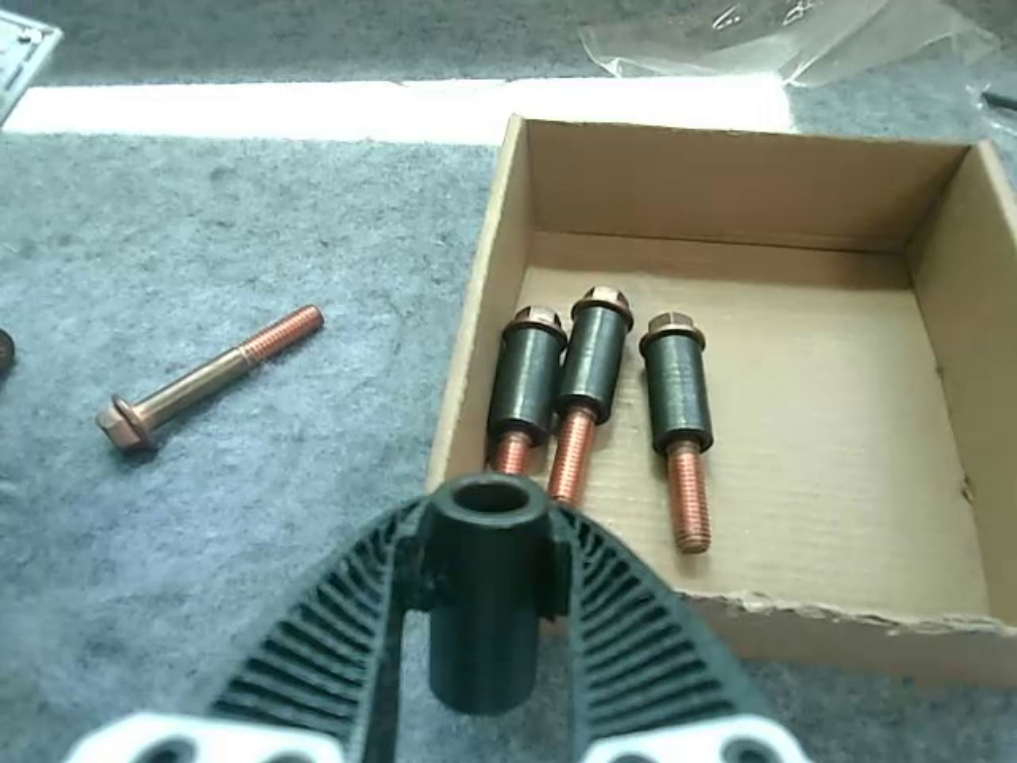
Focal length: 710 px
(1) Planning a pinch grasp on the black sleeve at pixel (482, 596): how wide is it, in inches?
Solution: It measures about 0.9 inches.
(2) Along whichever side is longest, how long is the black sleeve at pixel (482, 596), in inches?
Solution: It's about 1.6 inches long.
(3) How far off is the black sleeve at pixel (482, 596) from whoever took this picture, in inches?
Solution: Looks like 4.5 inches.
(4) how far away is the cardboard box at pixel (475, 302) from the camera in this shot
(Unit: inches)
Solution: I'd say 7.4 inches.
